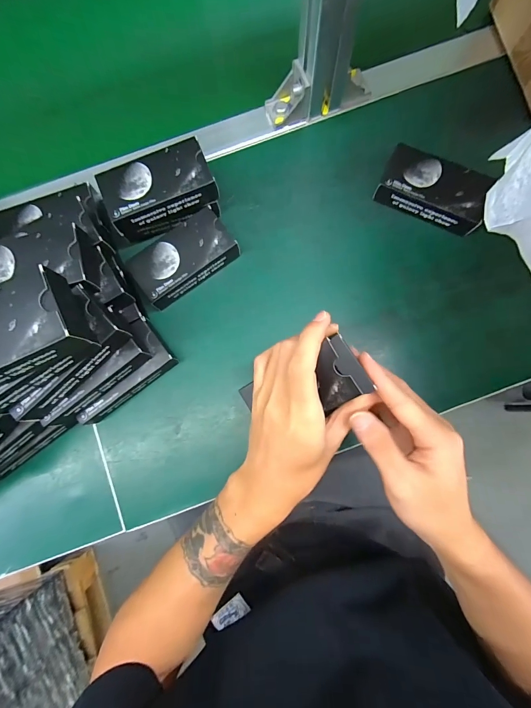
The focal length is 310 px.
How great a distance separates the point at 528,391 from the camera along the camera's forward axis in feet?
3.158

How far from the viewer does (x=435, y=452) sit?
0.710ft

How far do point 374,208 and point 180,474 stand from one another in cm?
34.3

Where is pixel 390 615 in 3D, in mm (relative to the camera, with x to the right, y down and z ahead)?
(122, 255, 304)

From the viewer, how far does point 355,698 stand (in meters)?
0.242

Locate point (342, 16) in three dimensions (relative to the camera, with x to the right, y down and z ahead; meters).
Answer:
(0.066, -0.288, 0.266)

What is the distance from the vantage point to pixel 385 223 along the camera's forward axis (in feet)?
1.093

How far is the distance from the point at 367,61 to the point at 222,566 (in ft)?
2.047

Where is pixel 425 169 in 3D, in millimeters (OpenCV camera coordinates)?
(162, -186, 315)

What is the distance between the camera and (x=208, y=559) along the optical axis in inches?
10.02

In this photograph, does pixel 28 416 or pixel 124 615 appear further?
pixel 124 615

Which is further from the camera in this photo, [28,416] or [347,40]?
[347,40]

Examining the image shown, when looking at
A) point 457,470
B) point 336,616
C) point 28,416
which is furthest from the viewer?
point 336,616

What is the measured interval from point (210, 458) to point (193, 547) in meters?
0.075

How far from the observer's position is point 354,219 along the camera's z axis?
1.114ft

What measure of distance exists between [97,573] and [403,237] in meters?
1.232

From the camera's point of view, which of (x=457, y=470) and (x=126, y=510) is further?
(x=126, y=510)

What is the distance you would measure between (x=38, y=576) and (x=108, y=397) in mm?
946

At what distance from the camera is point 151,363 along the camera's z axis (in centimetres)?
29.4

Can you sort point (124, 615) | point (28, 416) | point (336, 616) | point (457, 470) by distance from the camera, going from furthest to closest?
point (336, 616), point (124, 615), point (28, 416), point (457, 470)

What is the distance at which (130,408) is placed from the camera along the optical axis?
31.2cm

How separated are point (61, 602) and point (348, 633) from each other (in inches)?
36.95

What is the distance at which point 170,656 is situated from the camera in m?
0.267
